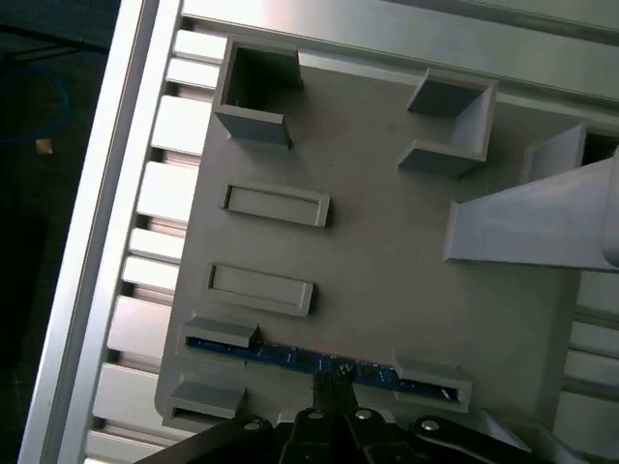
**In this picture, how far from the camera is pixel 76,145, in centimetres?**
106.6

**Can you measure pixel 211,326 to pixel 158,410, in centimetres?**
6.4

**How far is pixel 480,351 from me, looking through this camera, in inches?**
8.2

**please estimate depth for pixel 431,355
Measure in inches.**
8.2

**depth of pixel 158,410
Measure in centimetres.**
21.2

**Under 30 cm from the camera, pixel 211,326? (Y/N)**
Y

